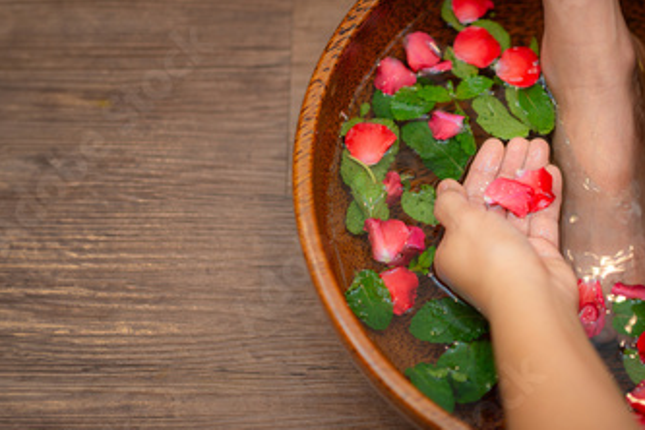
depth of the green leaf at (448, 322)
[A] 26 centimeters
[B] 44 centimeters
[C] 76 centimeters
[D] 129 centimeters
C
which is deeper pixel (204, 119) or pixel (491, 270)
[A] pixel (204, 119)
[B] pixel (491, 270)
A
How far away from the viewer does pixel (279, 74) sit?
[A] 18 centimeters
[B] 55 centimeters
[C] 32 centimeters
[D] 94 centimeters
D
Find the distance between pixel (161, 260) and the green leaf at (448, 322).
[A] 5 centimeters
[B] 11 centimeters
[C] 25 centimeters
C
Give the depth of pixel (161, 260) relative to the camera.
[A] 89 centimeters
[B] 128 centimeters
A
I want to know how far pixel (279, 74) is from pixel (491, 270).
[A] 31 centimeters
[B] 15 centimeters
[C] 8 centimeters
A
